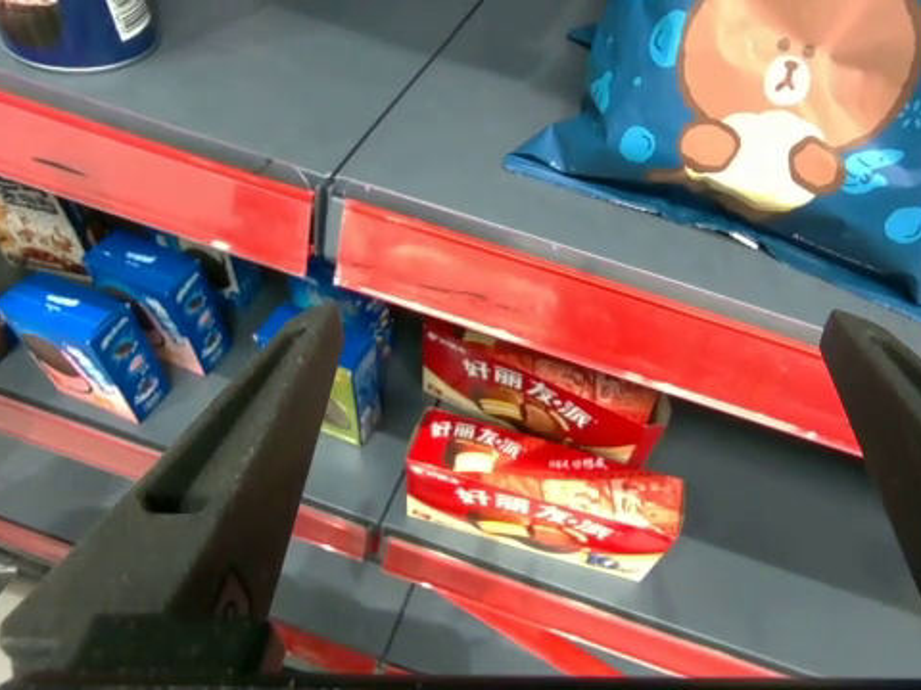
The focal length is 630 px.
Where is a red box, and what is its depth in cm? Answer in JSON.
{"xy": [509, 487], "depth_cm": 52.2}
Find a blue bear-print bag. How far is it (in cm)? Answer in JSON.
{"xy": [768, 125], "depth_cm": 24.6}
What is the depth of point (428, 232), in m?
0.27
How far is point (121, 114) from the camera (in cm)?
28.1
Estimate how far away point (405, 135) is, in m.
0.30
